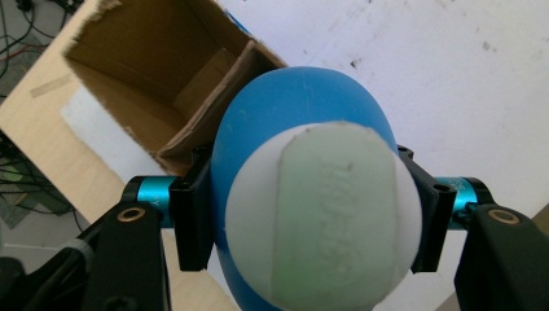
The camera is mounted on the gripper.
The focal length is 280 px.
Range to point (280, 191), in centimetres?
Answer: 5.9cm
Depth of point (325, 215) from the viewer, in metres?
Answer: 0.059m
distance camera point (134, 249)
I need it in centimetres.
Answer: 6.1cm
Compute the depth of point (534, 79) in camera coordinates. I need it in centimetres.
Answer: 30.3cm
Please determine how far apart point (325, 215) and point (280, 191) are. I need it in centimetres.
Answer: 1.1cm
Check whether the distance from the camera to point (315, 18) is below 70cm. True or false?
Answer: true
